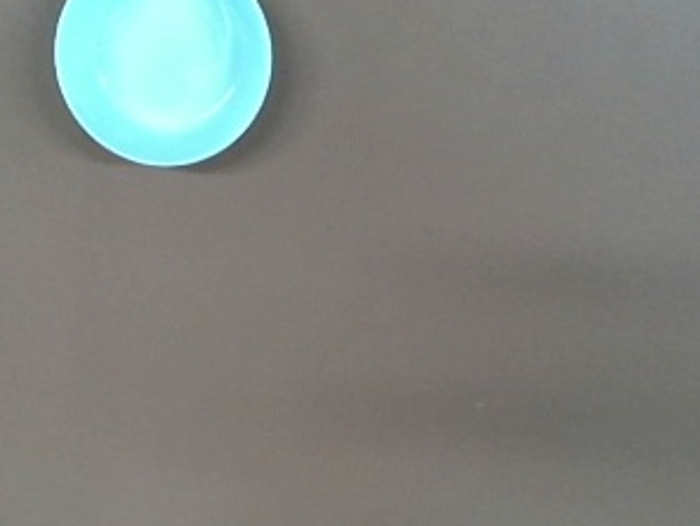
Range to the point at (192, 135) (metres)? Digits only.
0.541
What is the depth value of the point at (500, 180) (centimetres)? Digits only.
58.5
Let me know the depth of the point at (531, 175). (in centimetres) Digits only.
58.7
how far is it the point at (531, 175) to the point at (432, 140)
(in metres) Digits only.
0.067
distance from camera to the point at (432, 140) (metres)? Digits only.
0.574
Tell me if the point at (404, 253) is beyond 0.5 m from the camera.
Yes.
